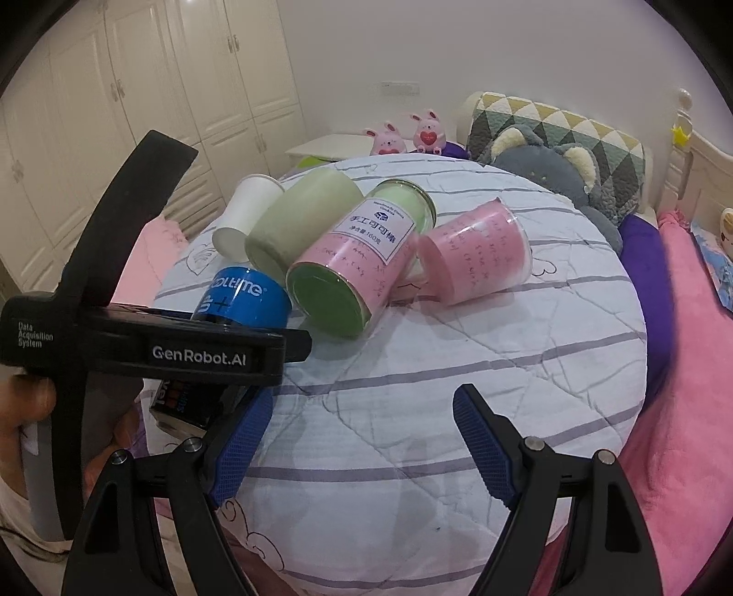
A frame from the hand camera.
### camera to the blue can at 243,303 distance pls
6.2 inches

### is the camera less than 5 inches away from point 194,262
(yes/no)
No

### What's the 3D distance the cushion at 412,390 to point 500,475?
3.9 inches

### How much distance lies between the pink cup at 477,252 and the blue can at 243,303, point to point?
5.9 inches

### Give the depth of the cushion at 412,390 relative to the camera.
6.5 inches

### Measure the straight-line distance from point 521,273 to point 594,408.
4.3 inches

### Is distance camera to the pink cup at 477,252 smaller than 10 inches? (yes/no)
Yes

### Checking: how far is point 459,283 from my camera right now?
7.0 inches

